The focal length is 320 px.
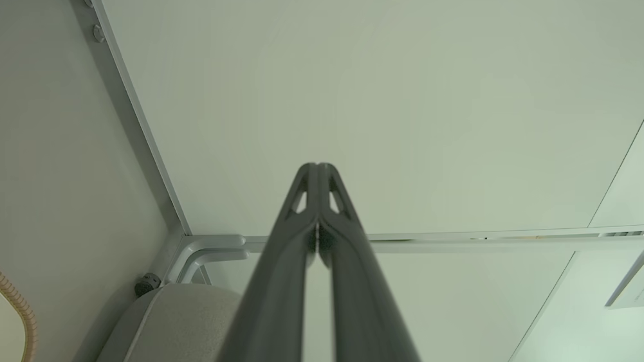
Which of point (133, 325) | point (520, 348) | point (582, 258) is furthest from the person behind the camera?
point (520, 348)

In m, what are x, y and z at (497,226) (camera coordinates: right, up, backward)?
(0.487, -0.125, -0.898)

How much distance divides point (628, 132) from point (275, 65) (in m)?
0.787

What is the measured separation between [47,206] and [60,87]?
225 mm

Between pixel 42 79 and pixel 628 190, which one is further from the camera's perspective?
pixel 628 190

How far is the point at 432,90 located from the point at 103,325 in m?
0.869

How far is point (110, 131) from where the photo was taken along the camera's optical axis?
689 millimetres

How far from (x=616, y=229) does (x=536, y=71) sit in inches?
22.52

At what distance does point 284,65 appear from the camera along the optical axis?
619 millimetres

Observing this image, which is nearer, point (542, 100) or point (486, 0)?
point (486, 0)

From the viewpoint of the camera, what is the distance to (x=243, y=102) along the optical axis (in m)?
0.672

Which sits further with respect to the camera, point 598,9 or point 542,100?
point 542,100

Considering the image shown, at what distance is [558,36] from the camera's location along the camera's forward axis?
1.856ft

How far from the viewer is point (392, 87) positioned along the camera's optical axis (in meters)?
0.645

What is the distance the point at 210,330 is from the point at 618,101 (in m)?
0.957

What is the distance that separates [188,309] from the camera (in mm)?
664

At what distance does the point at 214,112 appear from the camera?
27.00 inches

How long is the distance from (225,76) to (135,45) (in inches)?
7.43

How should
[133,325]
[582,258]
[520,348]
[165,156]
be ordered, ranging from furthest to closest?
[520,348]
[582,258]
[165,156]
[133,325]

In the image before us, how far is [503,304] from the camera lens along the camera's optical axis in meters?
1.100

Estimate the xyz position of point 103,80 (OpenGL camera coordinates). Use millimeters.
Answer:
(-491, 226, -656)

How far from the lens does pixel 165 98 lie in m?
0.663

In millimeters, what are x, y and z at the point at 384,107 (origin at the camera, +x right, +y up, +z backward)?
(135, 161, -673)
